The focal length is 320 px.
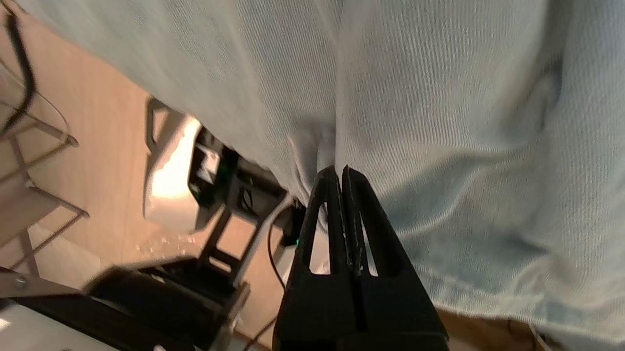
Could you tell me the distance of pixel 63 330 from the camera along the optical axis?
0.280 metres

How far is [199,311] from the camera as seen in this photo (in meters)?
0.391

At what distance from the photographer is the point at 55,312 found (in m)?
0.288

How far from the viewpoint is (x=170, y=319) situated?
346mm

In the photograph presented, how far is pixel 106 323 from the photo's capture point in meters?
0.300

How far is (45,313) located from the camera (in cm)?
28.5

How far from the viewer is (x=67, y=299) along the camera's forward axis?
310 millimetres

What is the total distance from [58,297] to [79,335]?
0.055m

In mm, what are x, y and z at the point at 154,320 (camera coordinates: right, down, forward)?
(-171, 153, 332)

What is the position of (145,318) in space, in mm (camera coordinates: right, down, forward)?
(-177, 150, 329)

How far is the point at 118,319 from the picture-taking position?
310mm
